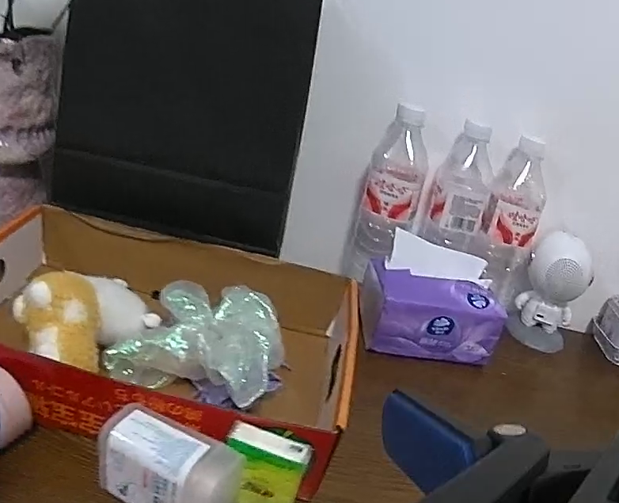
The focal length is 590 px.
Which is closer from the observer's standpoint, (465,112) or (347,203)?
(465,112)

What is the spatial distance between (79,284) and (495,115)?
0.494 metres

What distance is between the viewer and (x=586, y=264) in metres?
0.643

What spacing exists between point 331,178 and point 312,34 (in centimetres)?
21.6

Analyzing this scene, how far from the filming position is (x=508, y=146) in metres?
0.669

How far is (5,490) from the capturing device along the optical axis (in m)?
0.327

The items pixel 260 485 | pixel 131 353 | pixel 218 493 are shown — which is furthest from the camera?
pixel 131 353

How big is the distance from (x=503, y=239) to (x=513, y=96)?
0.165 meters

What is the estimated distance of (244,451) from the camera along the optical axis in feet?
1.130

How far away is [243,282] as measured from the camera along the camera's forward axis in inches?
22.75

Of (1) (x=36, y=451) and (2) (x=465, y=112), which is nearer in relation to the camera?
(1) (x=36, y=451)

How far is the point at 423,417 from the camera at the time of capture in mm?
121

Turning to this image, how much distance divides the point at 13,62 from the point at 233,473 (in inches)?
19.29

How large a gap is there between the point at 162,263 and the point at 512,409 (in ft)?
1.257

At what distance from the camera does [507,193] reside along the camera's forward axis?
0.641m

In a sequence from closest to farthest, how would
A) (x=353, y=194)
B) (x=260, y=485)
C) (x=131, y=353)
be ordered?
(x=260, y=485) → (x=131, y=353) → (x=353, y=194)

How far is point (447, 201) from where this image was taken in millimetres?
647

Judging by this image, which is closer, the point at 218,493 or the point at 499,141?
the point at 218,493

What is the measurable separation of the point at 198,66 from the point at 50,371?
1.062 ft

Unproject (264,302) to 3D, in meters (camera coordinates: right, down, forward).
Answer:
(-0.037, 0.043, 0.489)

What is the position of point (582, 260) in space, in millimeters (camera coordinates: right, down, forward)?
(325, 10, 641)

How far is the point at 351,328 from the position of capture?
487 mm

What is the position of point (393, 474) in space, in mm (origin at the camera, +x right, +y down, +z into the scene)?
(71, 172, 435)
